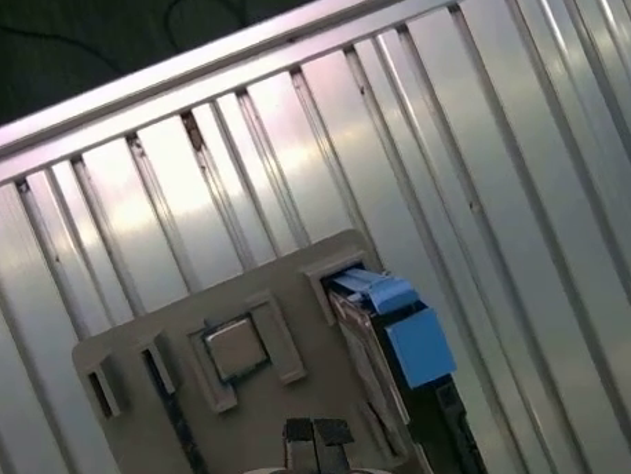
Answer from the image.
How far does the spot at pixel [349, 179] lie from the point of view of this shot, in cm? Its depth is about 37.4 cm.
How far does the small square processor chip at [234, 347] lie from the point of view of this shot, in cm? Its depth is about 34.7 cm.
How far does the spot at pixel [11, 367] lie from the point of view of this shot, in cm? Its depth is about 34.9 cm.
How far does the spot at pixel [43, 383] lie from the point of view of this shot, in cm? Its depth is about 35.3 cm.
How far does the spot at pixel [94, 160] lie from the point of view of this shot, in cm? Its depth is about 35.8 cm.
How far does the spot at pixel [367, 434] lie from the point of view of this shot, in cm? Its depth is about 36.4 cm.
